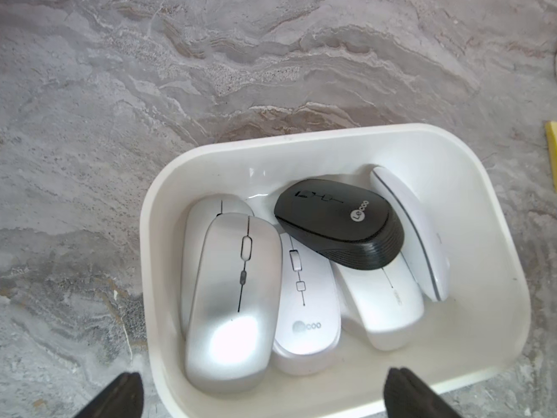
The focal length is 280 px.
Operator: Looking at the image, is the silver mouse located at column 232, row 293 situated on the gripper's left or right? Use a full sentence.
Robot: With the gripper as reference, the silver mouse located at column 232, row 293 sits to the left.
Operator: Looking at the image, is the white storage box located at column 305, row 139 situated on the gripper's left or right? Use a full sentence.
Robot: With the gripper as reference, the white storage box located at column 305, row 139 sits to the right.
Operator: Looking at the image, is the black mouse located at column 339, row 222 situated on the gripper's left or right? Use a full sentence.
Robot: With the gripper as reference, the black mouse located at column 339, row 222 sits to the right.
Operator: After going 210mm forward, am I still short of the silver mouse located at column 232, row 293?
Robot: no
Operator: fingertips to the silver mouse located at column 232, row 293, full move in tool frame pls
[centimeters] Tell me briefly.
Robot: Move 2.1cm left, 3.9cm down and 8.5cm forward.
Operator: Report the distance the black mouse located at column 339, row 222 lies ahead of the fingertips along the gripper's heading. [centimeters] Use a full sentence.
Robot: The axial distance from the jaws to the black mouse located at column 339, row 222 is 11.4cm.
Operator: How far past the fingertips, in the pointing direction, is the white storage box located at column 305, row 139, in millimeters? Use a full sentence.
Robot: The forward distance from the fingertips along the gripper's pointing direction to the white storage box located at column 305, row 139 is 138mm.
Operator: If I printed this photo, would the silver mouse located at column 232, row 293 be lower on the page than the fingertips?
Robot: No.
